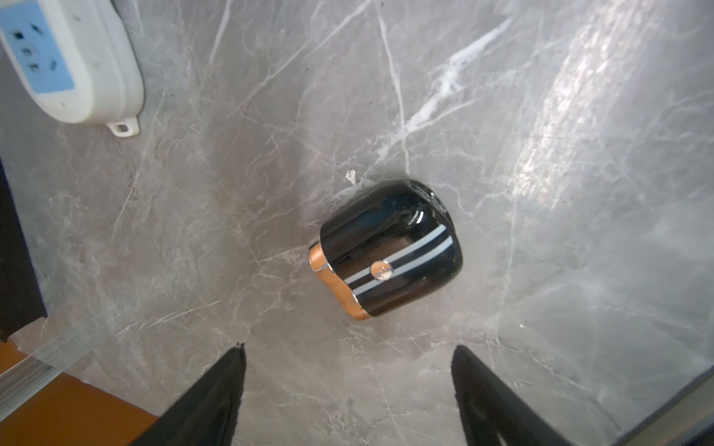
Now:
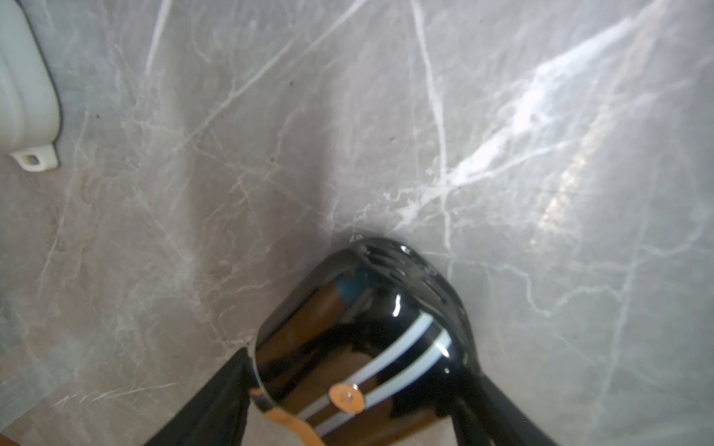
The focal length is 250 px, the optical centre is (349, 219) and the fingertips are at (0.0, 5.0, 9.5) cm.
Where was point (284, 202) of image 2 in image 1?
[303, 150]
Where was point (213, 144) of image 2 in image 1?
[254, 112]
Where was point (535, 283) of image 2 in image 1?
[462, 194]
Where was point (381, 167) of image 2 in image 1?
[364, 122]
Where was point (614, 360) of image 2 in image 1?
[513, 243]
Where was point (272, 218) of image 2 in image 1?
[294, 162]
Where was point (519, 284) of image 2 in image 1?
[452, 195]
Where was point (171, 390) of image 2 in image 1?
[216, 307]
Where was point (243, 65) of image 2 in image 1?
[275, 58]
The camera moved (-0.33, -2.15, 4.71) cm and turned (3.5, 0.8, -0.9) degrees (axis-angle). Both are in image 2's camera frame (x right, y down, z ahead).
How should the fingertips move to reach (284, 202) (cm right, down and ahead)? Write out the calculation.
In image 1: (303, 150)
Lens distortion: small, but non-square pixels can throw off triangulation
Estimated depth ≈ 8.9 cm
Right of the camera = (x - centre x) × depth / focal length = (284 - 349) × 8.9 / 250 = -2.3 cm
Down from the camera = (y - centre y) × depth / focal length = (202 - 219) × 8.9 / 250 = -0.6 cm
From the fingertips = (right, down, depth) - fingertips = (-2.3, -0.6, 8.9) - (0.0, 5.0, 9.5) = (-2.3, -5.6, -0.6) cm
Is that point where the fingertips would close? no
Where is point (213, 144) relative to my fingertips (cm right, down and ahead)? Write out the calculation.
In image 1: (254, 112)
Lens distortion: small
Corrected for the turn = (254, 112) rotated by (-3.5, -0.8, 0.9) degrees = (254, 128)
Parallax in x = 254 - 213 = 41 px
Pixels from centre = 254 - 349 = -95 px
Depth = (focal length × move right - pixels from centre × move ahead) / parallax = (250 × (-0.33) - (-95) × 4.71) / 41 = (-82.5 - (-447.45)) / 41 = 364.95 / 41 = 8.9 cm
Right of the camera ≈ -4.8 cm
Down from the camera ≈ -2.5 cm
From the fingertips = (right, down, depth) - fingertips = (-4.8, -2.5, 8.9) - (0.0, 5.0, 9.5) = (-4.8, -7.5, -0.6) cm
Is that point where the fingertips would close? no
